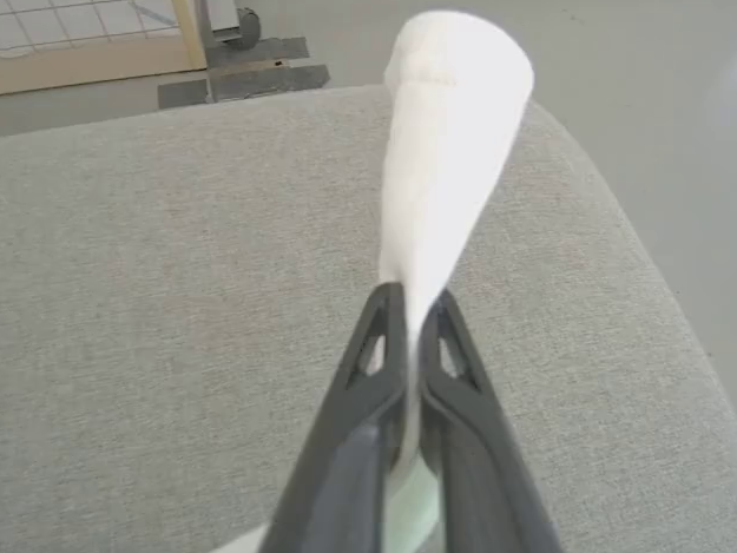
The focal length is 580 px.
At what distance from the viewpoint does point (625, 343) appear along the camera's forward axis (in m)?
0.295

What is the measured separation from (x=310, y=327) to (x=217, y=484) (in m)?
0.082

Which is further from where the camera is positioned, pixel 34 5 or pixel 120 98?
pixel 120 98

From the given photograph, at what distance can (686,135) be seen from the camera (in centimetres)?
86.0

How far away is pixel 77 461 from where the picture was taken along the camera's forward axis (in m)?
0.253

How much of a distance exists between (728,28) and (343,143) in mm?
969

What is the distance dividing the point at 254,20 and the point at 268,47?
45mm

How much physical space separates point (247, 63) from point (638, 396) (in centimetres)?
79.1

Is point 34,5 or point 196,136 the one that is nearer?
point 196,136

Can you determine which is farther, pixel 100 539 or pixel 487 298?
pixel 487 298

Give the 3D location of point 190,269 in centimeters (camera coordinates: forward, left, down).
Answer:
(30.4, 9.1, -0.4)

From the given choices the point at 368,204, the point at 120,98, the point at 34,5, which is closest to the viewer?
the point at 368,204

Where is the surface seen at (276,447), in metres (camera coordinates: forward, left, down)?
(0.261, 0.040, 0.075)

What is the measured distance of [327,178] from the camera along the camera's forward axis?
13.47 inches

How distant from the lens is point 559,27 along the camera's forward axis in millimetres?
969

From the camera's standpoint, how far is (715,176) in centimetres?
82.4

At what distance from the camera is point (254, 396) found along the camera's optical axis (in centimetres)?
27.2

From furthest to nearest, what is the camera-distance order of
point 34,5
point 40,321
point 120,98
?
point 120,98 → point 34,5 → point 40,321

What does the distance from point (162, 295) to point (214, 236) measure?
43 mm

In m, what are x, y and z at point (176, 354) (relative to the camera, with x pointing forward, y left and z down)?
(0.280, 0.090, 0.037)

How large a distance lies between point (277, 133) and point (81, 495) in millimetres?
223

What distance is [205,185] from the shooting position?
0.336 meters

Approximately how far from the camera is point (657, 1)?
39.64 inches
